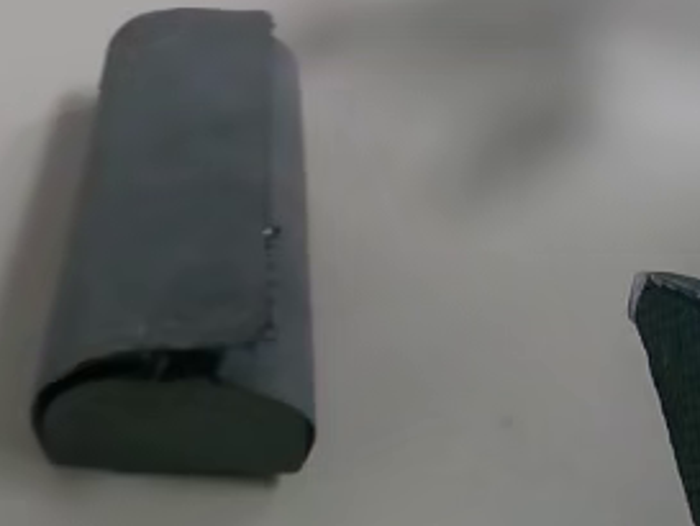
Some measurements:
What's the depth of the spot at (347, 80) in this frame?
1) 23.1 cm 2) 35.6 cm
2
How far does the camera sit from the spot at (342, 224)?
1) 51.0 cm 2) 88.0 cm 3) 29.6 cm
3
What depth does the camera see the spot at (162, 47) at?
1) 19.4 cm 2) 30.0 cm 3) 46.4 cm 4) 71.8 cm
2
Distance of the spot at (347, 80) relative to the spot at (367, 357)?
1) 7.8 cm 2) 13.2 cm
2
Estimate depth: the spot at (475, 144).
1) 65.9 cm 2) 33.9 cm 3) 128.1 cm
2
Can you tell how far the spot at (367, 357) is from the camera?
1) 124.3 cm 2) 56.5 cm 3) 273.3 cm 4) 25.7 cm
4
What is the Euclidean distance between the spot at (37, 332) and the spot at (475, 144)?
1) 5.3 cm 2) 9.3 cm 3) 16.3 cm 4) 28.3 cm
3
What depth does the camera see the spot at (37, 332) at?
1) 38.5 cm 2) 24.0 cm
2
